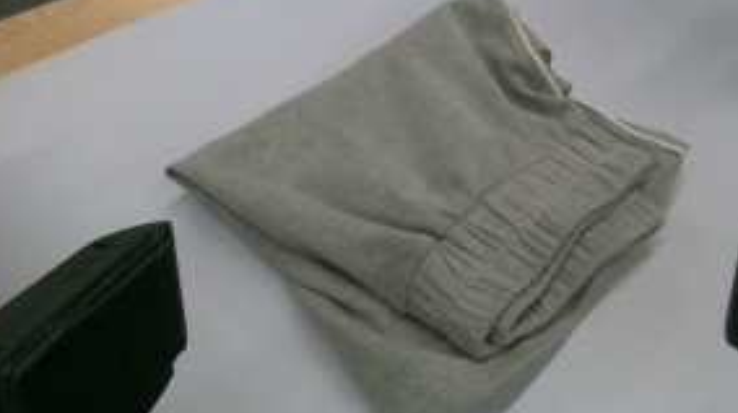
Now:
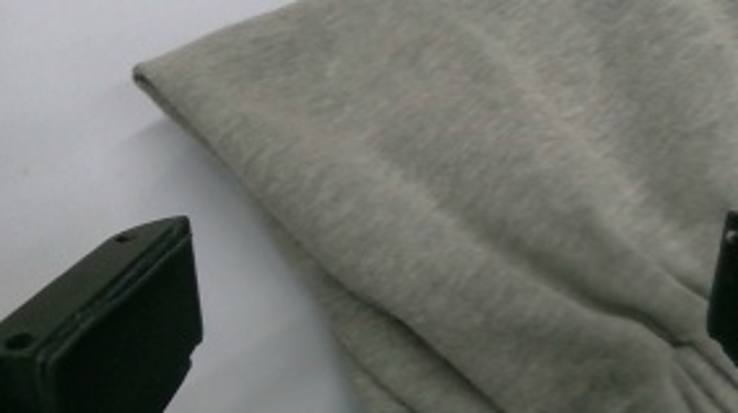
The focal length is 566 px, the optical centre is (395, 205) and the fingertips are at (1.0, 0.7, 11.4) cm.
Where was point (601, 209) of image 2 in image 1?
[401, 191]
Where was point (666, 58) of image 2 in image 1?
[431, 121]
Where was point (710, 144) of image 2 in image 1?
[448, 154]
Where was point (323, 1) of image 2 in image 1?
[258, 123]
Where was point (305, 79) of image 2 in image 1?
[254, 161]
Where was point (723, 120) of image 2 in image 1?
[454, 143]
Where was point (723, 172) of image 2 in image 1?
[454, 165]
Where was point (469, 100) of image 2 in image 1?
[337, 156]
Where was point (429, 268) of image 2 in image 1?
[321, 224]
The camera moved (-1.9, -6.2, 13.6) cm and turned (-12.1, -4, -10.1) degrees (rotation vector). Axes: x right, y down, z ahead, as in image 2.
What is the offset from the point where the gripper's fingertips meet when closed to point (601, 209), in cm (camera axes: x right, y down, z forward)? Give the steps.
Same point in image 1: (401, 191)
Lens distortion: small
With the camera's turn undone = (401, 191) rotated by (12.1, 4, 10.1) degrees = (454, 74)
Shift in x = 454 - 601 = -147 px
Pixels from centre = 454 - 395 = 59 px
Depth = (focal length * move right - pixels from centre * move ahead) / shift = (566 * (-1.9) - 59 * 13.6) / (-147) = (-1075.4 - 802.4) / (-147) = -1877.8 / (-147) = 12.8 cm
Right of the camera = (x - centre x) * depth / focal length = (601 - 395) * 12.8 / 566 = 4.7 cm
Down from the camera = (y - centre y) * depth / focal length = (209 - 205) * 12.8 / 566 = 0.1 cm
Offset = (right, down, depth) - fingertips = (4.7, 0.1, 12.8) - (1.0, 0.7, 11.4) = (3.7, -0.6, 1.4) cm
Would the fingertips close on that exact spot? no
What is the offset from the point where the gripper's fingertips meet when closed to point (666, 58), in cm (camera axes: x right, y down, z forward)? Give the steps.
Same point in image 1: (431, 121)
Lens distortion: small
With the camera's turn undone = (431, 121) rotated by (12.1, 4, 10.1) degrees = (500, 4)
Shift in x = 500 - 666 = -166 px
Pixels from centre = 500 - 395 = 105 px
Depth = (focal length * move right - pixels from centre * move ahead) / shift = (566 * (-1.9) - 105 * 13.6) / (-166) = (-1075.4 - 1428) / (-166) = -2503.4 / (-166) = 15.1 cm
Right of the camera = (x - centre x) * depth / focal length = (666 - 395) * 15.1 / 566 = 7.2 cm
Down from the camera = (y - centre y) * depth / focal length = (58 - 205) * 15.1 / 566 = -3.9 cm
Offset = (right, down, depth) - fingertips = (7.2, -3.9, 15.1) - (1.0, 0.7, 11.4) = (6.2, -4.6, 3.7) cm
Would the fingertips close on that exact spot? no
